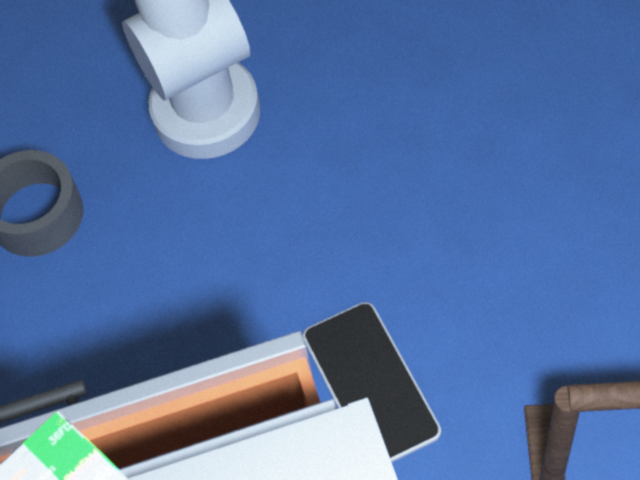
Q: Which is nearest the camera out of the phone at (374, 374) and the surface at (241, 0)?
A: phone at (374, 374)
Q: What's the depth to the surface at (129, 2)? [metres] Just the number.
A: 1.53
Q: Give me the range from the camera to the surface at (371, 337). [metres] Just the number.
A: 1.30
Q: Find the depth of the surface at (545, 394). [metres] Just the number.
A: 1.26
